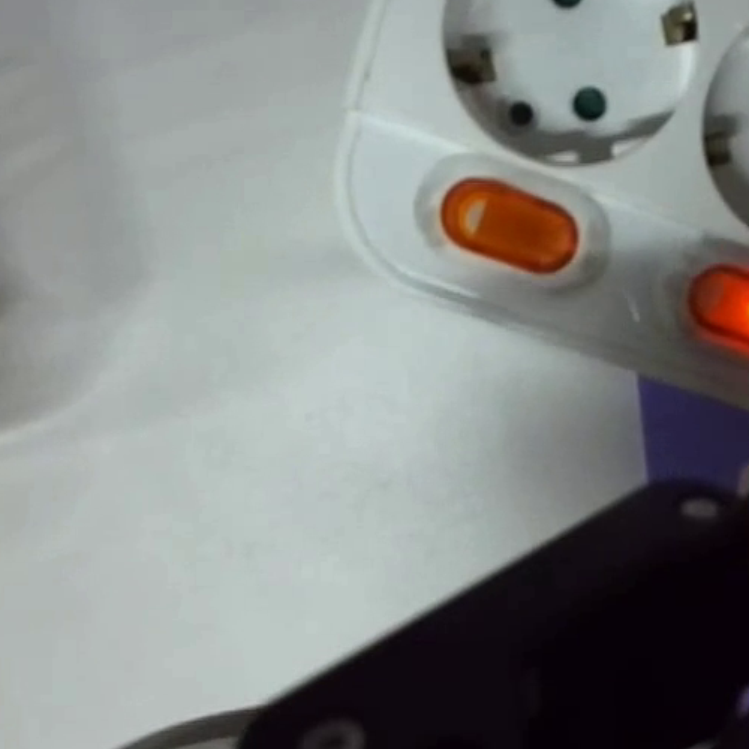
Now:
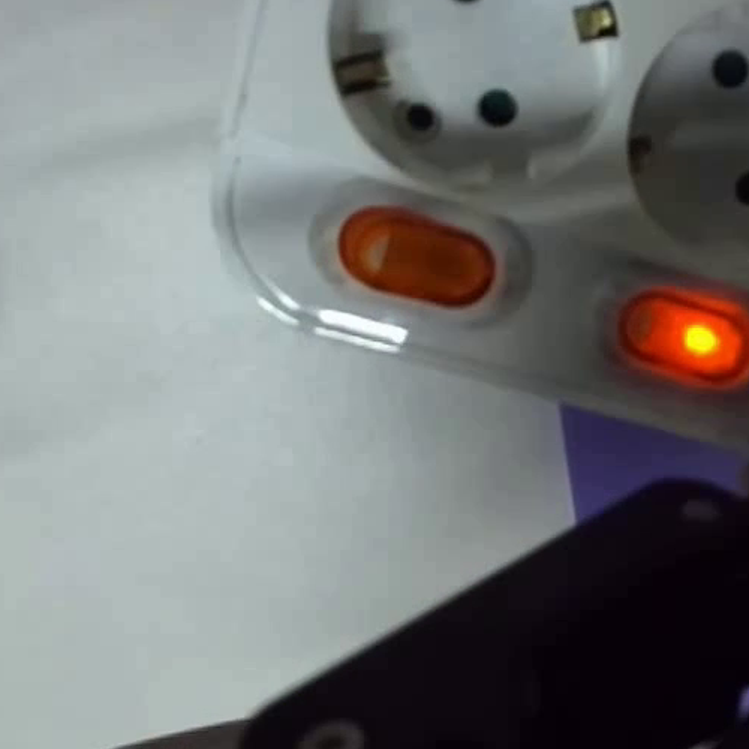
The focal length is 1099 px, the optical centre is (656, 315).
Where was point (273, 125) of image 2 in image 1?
[392, 102]
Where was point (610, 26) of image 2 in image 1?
[690, 21]
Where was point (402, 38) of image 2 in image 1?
[507, 38]
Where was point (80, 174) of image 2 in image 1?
[227, 165]
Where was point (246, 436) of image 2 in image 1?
[351, 413]
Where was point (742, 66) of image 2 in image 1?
out of view
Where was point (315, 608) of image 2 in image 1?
[402, 585]
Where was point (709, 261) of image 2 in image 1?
out of view
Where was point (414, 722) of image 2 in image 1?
on the gripper
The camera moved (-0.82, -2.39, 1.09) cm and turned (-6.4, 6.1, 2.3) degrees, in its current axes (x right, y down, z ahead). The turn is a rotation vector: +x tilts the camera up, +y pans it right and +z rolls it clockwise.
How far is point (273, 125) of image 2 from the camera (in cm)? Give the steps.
In image 1: (392, 102)
Lens distortion: small
Without the rotation = (392, 102) rotated by (6.4, -6.1, -2.3) degrees = (243, -24)
Shift in y = -24 - 125 = -149 px
Pixels from centre = -24 - 315 = -339 px
Depth = (focal length · move down - pixels from centre · move ahead) / shift = (1099 · (-2.39) - (-339) · 1.09) / (-149) = (-2626.61 - (-369.51)) / (-149) = -2257.1 / (-149) = 15.1 cm
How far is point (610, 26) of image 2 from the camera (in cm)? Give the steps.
In image 1: (690, 21)
Lens distortion: small
Without the rotation = (690, 21) rotated by (6.4, -6.1, -2.3) degrees = (557, -115)
Shift in y = -115 - 26 = -141 px
Pixels from centre = -115 - 315 = -430 px
Depth = (focal length · move down - pixels from centre · move ahead) / shift = (1099 · (-2.39) - (-430) · 1.09) / (-141) = (-2626.61 - (-468.7)) / (-141) = -2157.91 / (-141) = 15.3 cm
